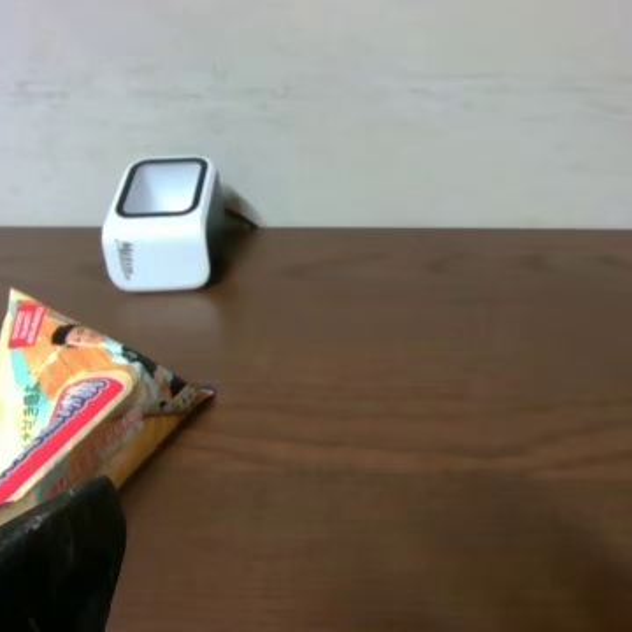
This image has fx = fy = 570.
Counting only the direction the gripper points, the snack packet is ahead of the jaw tips by one hundred seventy millimetres.
The left-right offset of the white barcode scanner with respect to the end effector is one hundred ninety-eight millimetres to the left.
To be level with the white barcode scanner, the gripper must still advance three hundred eighty millimetres.
The lateral offset of the snack packet from the gripper fingertips is one hundred sixty-four millimetres to the left.
